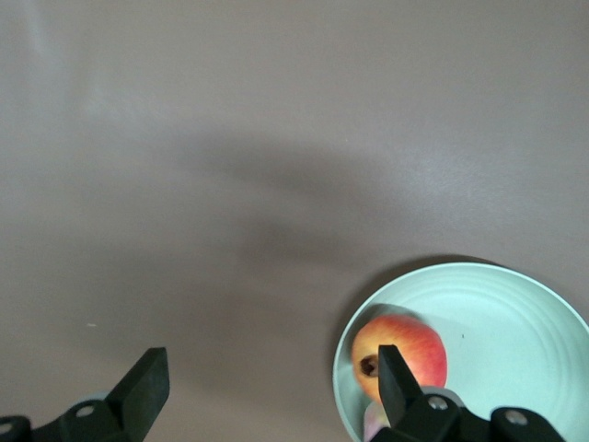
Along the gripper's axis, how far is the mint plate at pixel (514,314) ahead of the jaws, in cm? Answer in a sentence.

The gripper's remaining advance to be level with the mint plate at pixel (514,314) is 14.6 centimetres.

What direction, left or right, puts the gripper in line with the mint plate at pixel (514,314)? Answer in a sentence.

In this image, the mint plate at pixel (514,314) sits on the gripper's right.

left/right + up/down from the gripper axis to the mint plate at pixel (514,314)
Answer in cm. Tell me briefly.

Go 20.7 centimetres right and 4.0 centimetres down.

